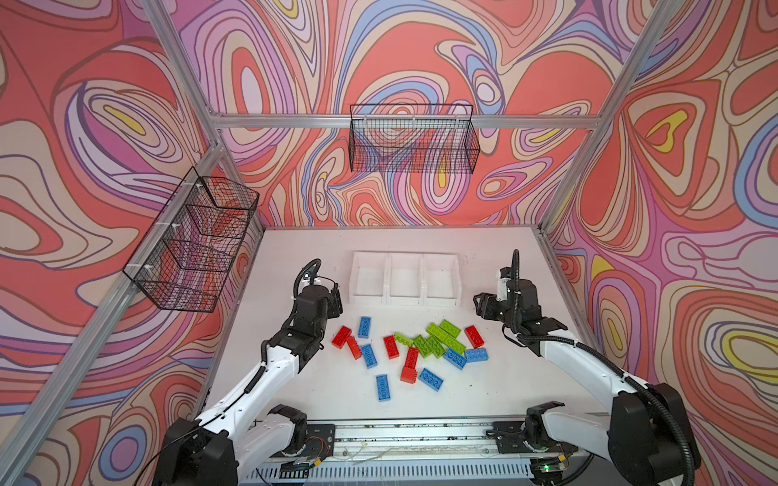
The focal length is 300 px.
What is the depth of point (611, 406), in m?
0.439
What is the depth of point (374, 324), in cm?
95.8
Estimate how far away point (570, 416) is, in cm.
58.9
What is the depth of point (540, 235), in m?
1.262
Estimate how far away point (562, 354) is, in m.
0.557
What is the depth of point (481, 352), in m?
0.882
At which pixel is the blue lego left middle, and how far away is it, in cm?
(370, 359), 86.1 cm
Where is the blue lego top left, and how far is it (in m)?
(365, 323), 0.943 m
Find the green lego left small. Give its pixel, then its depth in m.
(408, 342), 0.896 m
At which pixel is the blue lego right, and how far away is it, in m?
(479, 354), 0.877 m
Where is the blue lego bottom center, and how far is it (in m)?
(426, 376), 0.835 m
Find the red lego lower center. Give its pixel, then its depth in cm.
(410, 369), 84.2 cm
